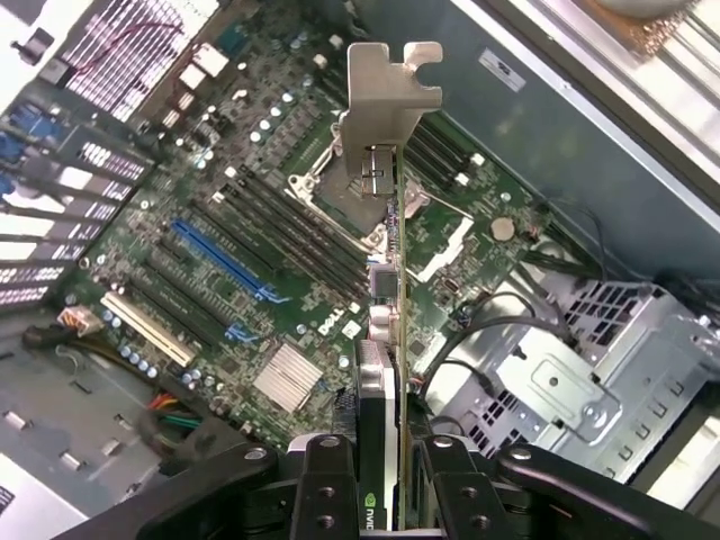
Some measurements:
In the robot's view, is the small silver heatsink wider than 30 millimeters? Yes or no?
Yes
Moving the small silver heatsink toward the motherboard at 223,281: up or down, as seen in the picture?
Up
